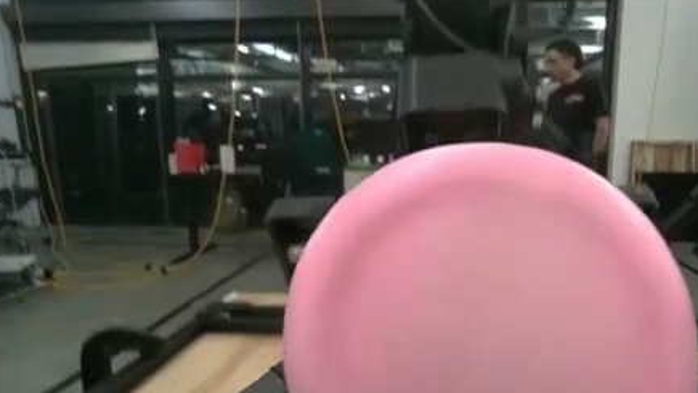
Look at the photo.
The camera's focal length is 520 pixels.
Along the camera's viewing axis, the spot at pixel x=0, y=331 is 9.8 feet out.
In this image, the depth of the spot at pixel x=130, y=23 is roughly 14.0 feet.
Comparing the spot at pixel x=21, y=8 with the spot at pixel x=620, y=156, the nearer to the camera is the spot at pixel x=620, y=156.
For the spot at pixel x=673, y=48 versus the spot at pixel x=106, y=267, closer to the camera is the spot at pixel x=673, y=48.
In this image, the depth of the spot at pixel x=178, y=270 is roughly 12.7 feet.
